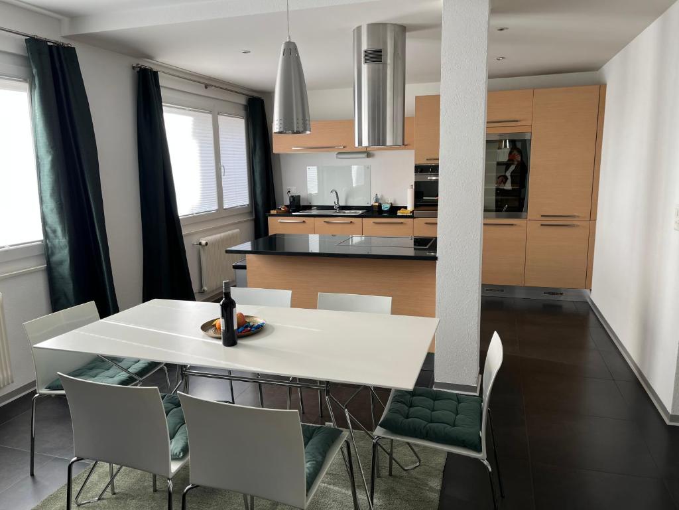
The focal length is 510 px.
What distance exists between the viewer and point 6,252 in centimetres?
344

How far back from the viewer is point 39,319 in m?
2.70

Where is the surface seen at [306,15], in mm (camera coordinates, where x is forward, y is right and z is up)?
(3393, -219, 1598)

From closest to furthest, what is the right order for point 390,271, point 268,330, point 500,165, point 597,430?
point 268,330
point 597,430
point 390,271
point 500,165

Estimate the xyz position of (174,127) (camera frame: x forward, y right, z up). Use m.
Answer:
(5.36, -1.75, 1.34)

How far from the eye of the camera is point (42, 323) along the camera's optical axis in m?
2.70

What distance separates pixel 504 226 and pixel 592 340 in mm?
1726

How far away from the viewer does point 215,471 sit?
178 centimetres

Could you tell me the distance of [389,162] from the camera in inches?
267

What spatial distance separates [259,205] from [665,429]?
5.16 m

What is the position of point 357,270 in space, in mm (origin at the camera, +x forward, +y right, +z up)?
(3969, 143, -122)

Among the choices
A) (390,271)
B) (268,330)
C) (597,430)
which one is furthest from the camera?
(390,271)

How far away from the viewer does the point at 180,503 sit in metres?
2.42

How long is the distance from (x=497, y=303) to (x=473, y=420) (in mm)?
3724

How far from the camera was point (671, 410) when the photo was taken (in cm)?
303

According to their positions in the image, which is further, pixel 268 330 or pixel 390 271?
pixel 390 271

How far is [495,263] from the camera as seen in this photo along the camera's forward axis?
589 cm

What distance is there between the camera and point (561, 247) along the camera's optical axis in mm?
5633

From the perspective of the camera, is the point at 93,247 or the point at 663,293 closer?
the point at 663,293

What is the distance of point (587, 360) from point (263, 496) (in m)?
3.22

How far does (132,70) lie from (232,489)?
401cm

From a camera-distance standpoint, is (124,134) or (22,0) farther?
(124,134)

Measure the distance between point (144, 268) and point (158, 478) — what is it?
8.12 feet
